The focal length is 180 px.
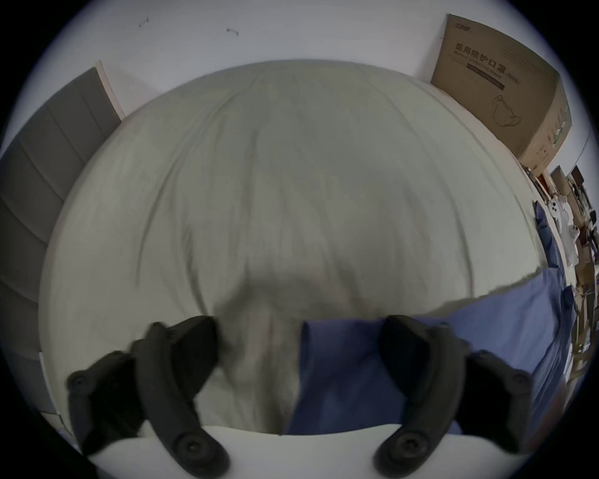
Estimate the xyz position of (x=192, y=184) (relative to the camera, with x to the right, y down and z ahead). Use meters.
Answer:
(-0.087, -0.045, 0.123)

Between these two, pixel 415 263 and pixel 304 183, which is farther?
pixel 304 183

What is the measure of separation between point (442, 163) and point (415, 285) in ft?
0.466

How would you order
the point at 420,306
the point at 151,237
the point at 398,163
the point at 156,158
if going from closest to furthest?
the point at 420,306 → the point at 151,237 → the point at 398,163 → the point at 156,158

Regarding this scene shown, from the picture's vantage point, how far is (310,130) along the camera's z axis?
14.9 cm

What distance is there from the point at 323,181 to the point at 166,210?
12.2cm

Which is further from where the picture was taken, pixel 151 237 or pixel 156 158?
pixel 156 158

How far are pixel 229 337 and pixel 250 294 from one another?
2.6cm

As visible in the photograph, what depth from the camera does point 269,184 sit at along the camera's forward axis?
11.8 cm

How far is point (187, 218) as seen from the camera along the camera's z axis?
0.355ft

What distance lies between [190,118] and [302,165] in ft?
0.727

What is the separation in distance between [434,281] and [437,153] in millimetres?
152

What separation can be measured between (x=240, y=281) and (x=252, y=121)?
17.1 centimetres

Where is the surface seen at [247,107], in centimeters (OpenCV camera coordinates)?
(-6.8, -17.4, 18.4)

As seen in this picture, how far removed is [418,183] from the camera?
0.119 meters

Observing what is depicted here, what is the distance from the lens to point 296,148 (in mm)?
136

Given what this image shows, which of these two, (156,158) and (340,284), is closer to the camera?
(340,284)

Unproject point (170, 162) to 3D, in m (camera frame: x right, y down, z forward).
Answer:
(-0.134, -0.080, 0.140)

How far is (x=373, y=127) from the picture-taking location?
156 mm

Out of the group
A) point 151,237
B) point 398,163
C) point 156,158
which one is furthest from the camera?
point 156,158

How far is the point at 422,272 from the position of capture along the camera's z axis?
0.291ft

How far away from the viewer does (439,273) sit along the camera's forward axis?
3.45 inches

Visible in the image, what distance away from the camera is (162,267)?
0.093m
